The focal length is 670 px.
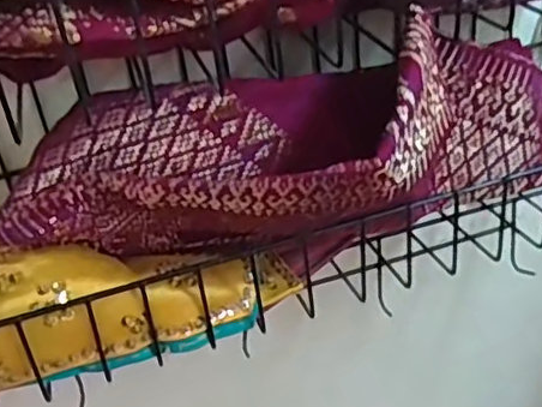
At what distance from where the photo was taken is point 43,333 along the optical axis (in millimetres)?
298

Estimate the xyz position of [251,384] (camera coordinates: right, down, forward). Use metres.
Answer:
(-0.023, 0.213, 0.792)

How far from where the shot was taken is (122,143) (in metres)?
0.297

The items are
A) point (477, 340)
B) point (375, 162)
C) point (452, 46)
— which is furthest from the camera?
point (477, 340)

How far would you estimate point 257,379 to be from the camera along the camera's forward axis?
2.601 feet

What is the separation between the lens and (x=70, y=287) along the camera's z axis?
11.83 inches

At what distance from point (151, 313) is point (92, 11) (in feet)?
0.449

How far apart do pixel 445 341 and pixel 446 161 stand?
1.454 ft

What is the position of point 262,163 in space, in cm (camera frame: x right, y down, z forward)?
(-0.4, -1.9, 31.7)

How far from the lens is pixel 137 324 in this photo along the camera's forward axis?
1.010 feet

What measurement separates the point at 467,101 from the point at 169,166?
15.4cm

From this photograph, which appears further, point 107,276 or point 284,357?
point 284,357

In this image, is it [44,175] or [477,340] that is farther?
[477,340]

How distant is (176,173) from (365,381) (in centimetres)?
54.5

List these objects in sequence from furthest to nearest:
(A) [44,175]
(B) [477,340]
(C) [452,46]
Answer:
1. (B) [477,340]
2. (C) [452,46]
3. (A) [44,175]

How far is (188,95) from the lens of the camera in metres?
0.296

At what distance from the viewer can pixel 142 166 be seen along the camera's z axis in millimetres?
303

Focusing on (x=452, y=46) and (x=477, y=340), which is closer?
(x=452, y=46)

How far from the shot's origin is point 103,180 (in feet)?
0.967

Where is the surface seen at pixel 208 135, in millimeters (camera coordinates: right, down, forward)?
(-29, -31, 305)

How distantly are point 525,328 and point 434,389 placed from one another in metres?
0.124

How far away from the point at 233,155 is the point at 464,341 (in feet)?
1.721

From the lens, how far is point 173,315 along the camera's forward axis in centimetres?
31.4
